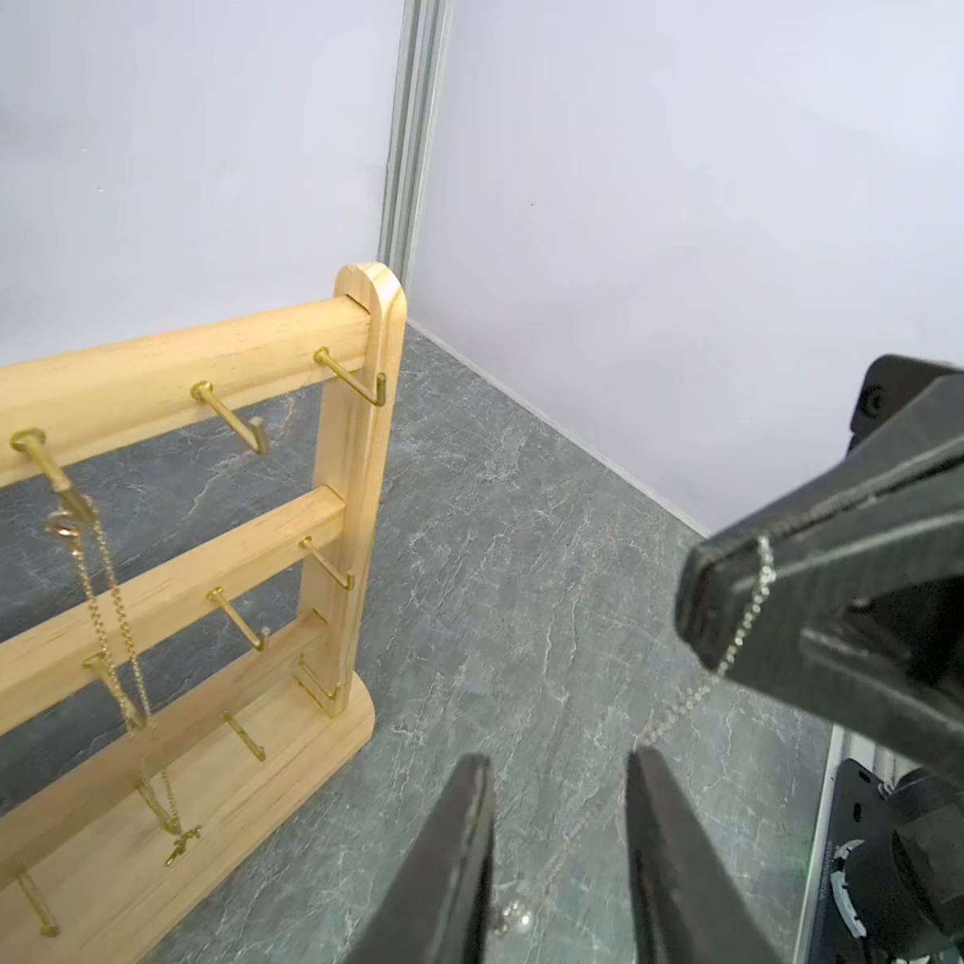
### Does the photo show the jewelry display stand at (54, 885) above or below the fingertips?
In the photo, the jewelry display stand at (54, 885) is below the fingertips.

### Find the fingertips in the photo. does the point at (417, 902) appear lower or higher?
In the photo, the point at (417, 902) appears lower than the fingertips.

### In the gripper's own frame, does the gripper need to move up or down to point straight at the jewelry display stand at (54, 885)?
The gripper should go down.

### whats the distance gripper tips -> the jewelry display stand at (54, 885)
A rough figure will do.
Looks like 32 centimetres.

